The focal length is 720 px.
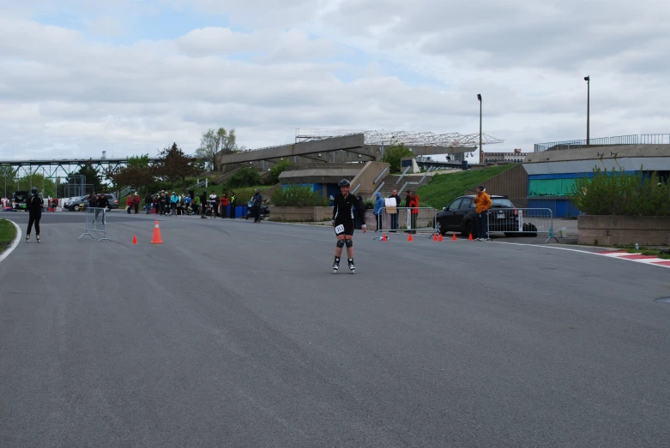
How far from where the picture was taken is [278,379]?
19.2ft

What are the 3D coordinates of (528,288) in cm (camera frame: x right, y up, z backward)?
(302, -101, -1120)

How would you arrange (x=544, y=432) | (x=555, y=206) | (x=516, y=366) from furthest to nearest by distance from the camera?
1. (x=555, y=206)
2. (x=516, y=366)
3. (x=544, y=432)

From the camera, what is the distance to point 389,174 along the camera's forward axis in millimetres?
60031

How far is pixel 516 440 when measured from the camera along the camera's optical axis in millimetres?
4488

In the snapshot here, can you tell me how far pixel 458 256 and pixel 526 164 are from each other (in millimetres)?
28477

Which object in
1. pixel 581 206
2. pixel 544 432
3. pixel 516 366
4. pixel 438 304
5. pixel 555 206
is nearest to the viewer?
pixel 544 432

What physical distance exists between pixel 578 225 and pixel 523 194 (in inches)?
955

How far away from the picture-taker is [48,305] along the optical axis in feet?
31.3

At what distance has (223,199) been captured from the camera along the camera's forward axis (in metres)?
43.8

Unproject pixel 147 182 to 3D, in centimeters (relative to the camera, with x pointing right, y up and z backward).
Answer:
(-1928, 423, -7356)

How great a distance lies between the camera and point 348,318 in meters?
8.53

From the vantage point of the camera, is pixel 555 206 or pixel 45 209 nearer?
pixel 555 206

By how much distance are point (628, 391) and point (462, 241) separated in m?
17.0

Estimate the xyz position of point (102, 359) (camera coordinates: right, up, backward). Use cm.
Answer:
(-212, -124, -653)

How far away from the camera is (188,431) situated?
466 cm

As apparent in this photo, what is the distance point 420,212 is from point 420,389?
24.4m

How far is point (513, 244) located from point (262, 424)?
56.9 feet

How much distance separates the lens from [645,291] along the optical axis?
11.0 meters

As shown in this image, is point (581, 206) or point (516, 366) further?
point (581, 206)

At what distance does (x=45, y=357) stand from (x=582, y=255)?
1369 centimetres

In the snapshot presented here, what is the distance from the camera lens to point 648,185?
20.0 m

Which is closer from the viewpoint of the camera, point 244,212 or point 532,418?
point 532,418
